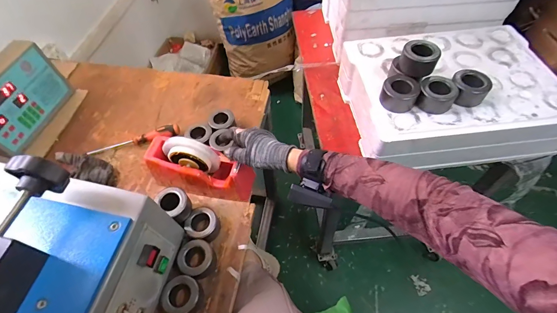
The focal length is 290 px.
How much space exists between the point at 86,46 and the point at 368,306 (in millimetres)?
1430

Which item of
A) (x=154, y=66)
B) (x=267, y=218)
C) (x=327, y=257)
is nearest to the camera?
(x=327, y=257)

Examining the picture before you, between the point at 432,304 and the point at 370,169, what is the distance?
3.040 ft

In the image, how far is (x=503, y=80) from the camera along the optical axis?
0.550m

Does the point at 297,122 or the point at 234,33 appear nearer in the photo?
the point at 234,33

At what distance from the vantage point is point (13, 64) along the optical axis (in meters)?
0.631

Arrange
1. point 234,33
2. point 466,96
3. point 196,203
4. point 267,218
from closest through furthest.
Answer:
1. point 466,96
2. point 196,203
3. point 267,218
4. point 234,33

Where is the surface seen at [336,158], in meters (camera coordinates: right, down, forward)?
(0.086, 0.004, 0.439)

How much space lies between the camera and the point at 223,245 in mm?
553

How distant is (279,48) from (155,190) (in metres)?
1.060

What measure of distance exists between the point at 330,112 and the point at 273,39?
0.884 metres

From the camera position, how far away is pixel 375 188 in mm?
396

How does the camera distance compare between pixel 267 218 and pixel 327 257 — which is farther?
pixel 267 218

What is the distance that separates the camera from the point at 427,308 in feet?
3.450

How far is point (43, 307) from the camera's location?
0.334 m

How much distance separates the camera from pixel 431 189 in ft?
1.152

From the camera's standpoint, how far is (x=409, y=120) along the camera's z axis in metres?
0.511

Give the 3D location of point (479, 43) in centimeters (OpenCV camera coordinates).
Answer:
(41.4, -23.2, 60.6)

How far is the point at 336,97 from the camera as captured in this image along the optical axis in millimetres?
704

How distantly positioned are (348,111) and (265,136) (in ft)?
0.823

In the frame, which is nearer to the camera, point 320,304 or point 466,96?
point 466,96

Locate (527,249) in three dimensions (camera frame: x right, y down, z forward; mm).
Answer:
(207, 78, 245)

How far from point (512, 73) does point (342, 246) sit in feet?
2.624
